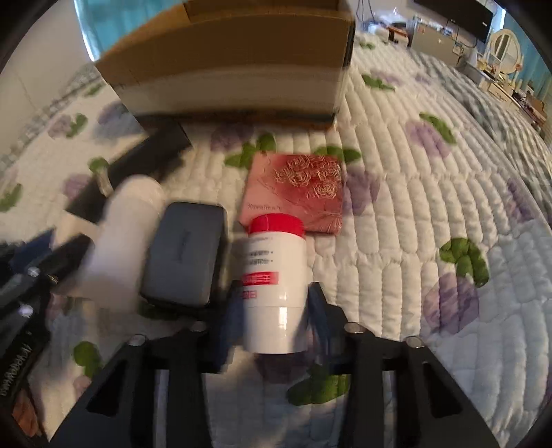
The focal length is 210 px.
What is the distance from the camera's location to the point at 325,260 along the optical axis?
0.416ft

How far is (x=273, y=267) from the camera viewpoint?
3.92 inches

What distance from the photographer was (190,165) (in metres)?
0.166

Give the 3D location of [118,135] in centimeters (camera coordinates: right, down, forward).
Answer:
(-18.3, -11.2, 17.8)

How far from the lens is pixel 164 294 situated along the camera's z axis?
9.4cm

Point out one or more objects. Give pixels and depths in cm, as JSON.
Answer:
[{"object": "red cap", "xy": [276, 224], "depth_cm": 11.0}]

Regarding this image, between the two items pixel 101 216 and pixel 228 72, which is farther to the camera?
pixel 101 216

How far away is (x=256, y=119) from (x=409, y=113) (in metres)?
0.148

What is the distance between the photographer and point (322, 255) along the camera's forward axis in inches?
5.05

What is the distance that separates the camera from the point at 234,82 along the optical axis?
0.405 feet

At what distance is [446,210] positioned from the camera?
0.115 m

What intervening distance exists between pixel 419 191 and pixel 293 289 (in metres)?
0.115

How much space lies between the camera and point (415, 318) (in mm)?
102

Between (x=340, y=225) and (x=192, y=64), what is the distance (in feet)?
0.501

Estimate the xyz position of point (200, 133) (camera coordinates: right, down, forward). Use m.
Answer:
(-0.072, -0.094, 0.180)

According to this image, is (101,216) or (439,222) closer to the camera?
(439,222)

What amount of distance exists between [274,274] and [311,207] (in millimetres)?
59
